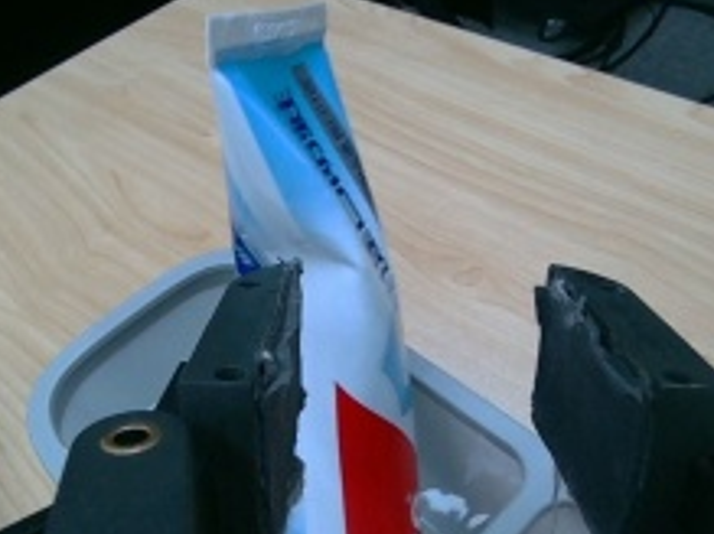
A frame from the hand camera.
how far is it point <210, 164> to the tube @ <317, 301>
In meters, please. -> 0.302 meters.
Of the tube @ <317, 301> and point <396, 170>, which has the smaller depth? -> The tube @ <317, 301>.
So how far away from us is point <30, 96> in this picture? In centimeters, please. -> 50.9 centimeters.
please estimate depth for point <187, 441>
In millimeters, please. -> 70 millimeters.
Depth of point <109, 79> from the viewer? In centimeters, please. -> 50.6 centimeters.
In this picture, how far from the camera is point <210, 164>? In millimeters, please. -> 421 millimeters.
